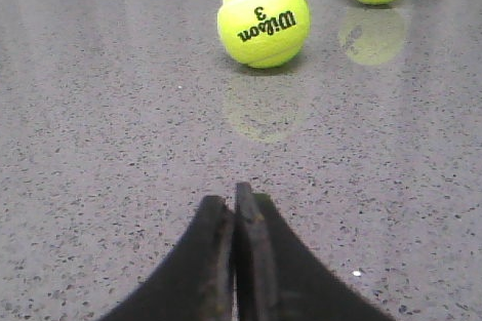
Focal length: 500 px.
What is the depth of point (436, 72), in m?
0.357
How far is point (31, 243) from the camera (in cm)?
21.8
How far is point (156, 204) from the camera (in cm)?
23.7
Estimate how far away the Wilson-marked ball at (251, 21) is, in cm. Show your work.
True span ≈ 6.7 cm
Endpoints: (216, 21), (310, 21)
Span in pixels = 310 - 216 = 94 px
Depth = focal length × true span / span in pixels = 500 × 6.7 / 94 = 35.6 cm
